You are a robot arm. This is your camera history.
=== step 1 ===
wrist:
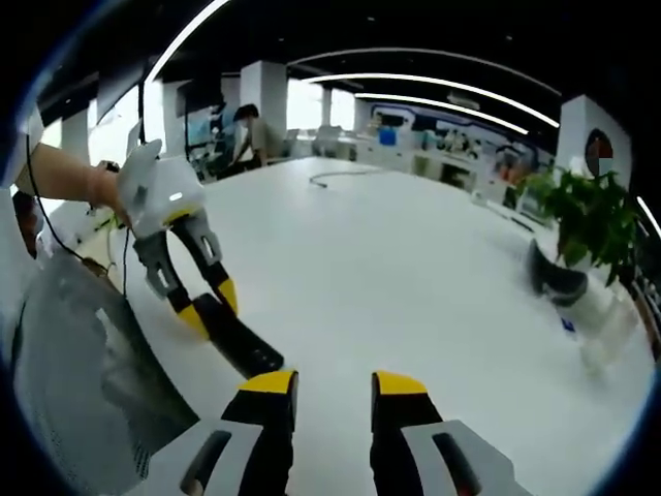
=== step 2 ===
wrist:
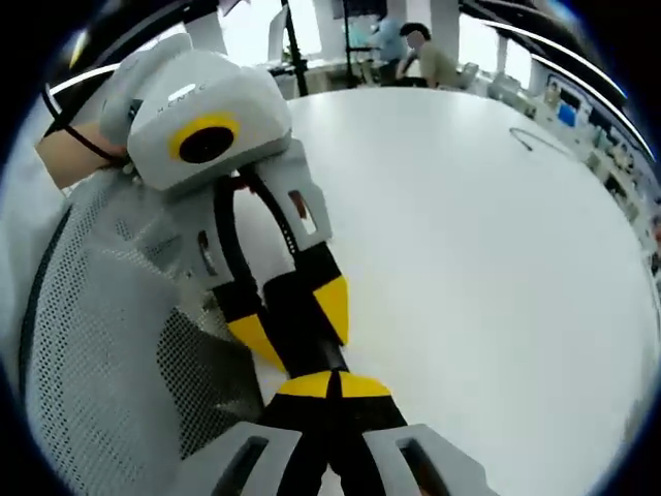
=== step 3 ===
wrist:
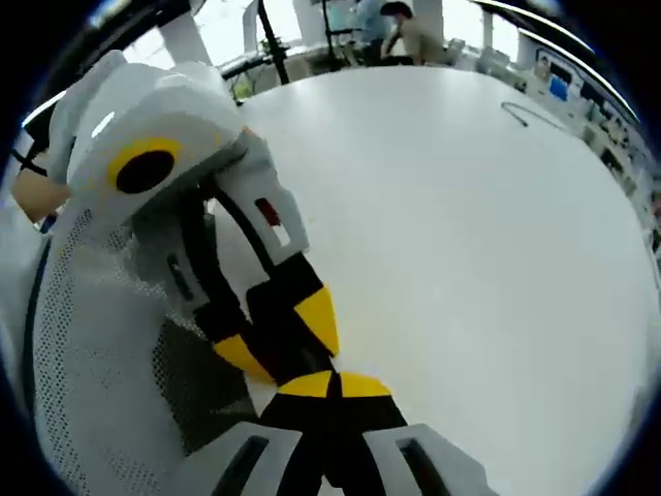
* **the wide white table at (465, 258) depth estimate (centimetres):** 15.6
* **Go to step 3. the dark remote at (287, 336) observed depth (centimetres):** 13.4
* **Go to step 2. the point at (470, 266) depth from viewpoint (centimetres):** 17.0
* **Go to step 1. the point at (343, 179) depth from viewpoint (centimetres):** 78.1
